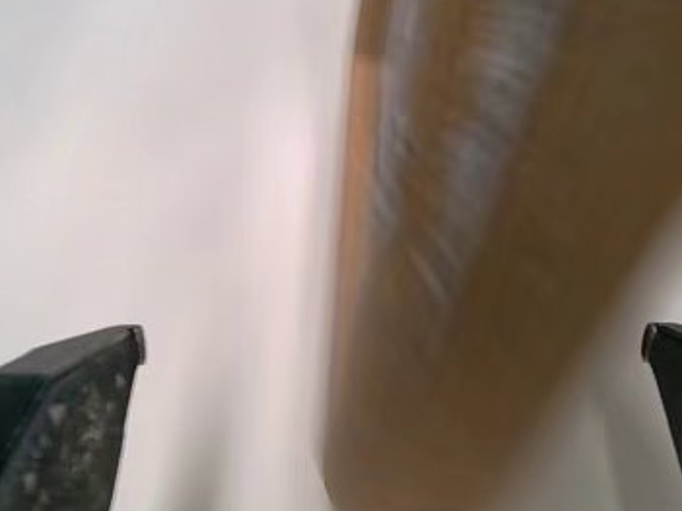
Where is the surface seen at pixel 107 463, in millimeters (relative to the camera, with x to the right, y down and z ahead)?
(-26, 24, 86)

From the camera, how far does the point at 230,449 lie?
139 mm

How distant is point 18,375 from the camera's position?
75 mm

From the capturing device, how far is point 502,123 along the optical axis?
6.5 centimetres

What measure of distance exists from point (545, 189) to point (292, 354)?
3.56 inches

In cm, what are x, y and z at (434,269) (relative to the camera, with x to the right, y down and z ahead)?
(0.9, 0.1, 7.6)

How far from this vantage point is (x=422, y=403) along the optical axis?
0.09 m

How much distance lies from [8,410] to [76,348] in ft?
0.06

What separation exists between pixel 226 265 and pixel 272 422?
0.04 meters

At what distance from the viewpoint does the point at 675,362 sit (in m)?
0.09

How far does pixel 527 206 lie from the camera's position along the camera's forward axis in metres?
0.07

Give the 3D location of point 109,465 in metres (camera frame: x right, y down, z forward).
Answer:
(-0.026, 0.024, 0.087)

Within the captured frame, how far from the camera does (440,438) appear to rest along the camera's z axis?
92mm

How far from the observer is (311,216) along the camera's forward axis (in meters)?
0.17

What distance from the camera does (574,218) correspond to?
70 millimetres
